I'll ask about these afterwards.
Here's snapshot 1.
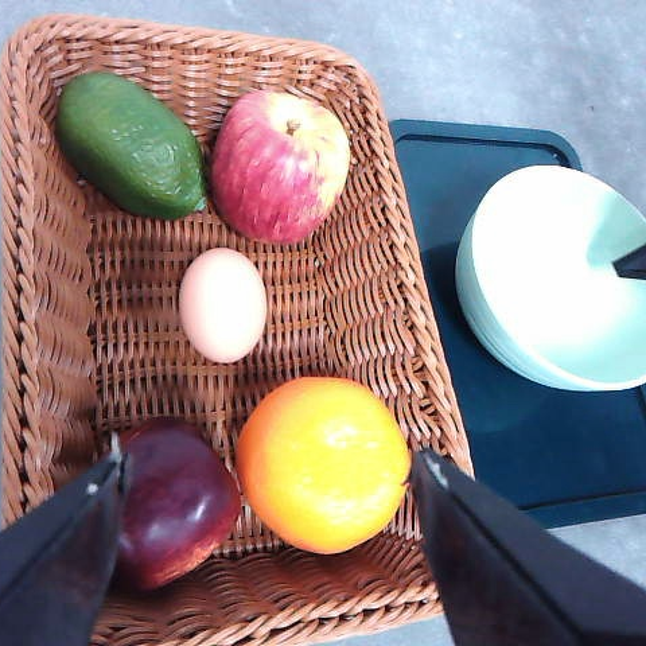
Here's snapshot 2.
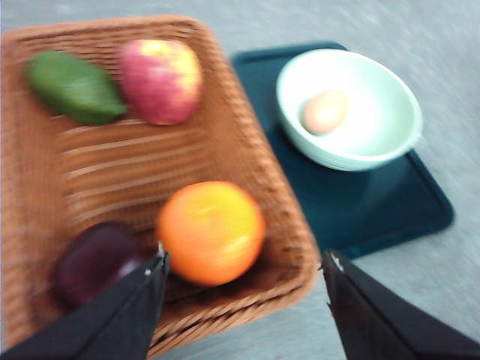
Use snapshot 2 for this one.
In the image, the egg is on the right.
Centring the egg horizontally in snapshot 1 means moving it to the right.
